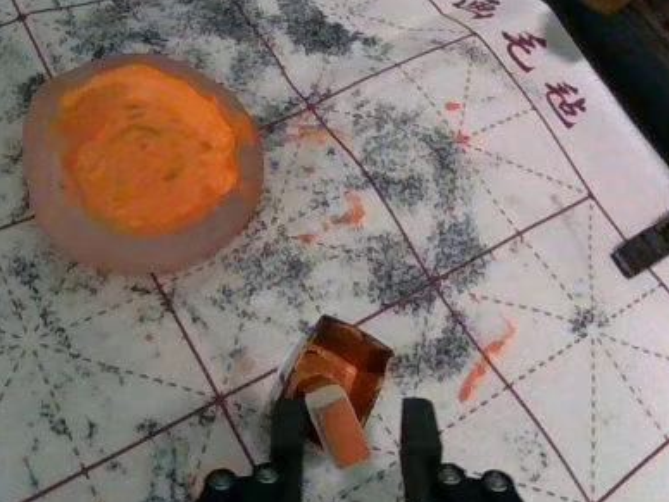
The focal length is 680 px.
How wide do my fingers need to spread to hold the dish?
9.3 centimetres.
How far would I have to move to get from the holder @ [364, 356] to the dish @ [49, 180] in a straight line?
13.8 centimetres.
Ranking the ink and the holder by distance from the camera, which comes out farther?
The ink.
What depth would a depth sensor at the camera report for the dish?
25.7 centimetres.
